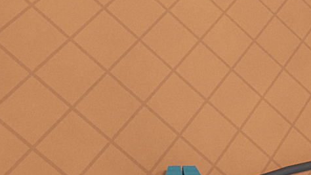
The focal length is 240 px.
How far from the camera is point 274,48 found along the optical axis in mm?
124

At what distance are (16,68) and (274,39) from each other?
12.2cm

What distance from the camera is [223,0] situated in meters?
0.124

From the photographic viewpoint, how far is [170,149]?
103 millimetres

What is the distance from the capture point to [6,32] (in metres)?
0.099

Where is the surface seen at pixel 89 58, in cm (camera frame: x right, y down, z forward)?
(-2.8, -1.2, 10.4)

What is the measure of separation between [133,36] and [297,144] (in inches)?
3.75

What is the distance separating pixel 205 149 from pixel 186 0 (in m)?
0.072

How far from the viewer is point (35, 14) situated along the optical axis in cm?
10.3

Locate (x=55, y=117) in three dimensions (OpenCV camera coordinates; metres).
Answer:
(-0.040, 0.012, 0.096)

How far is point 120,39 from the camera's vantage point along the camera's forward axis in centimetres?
10.8

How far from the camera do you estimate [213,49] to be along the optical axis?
0.117 m

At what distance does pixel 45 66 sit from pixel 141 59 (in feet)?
0.131

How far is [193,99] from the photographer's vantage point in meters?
0.109

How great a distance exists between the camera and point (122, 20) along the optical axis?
0.362 feet

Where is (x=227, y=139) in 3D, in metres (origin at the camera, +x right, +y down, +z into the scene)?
(0.033, 0.024, 0.109)

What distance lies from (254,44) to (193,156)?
0.213 feet
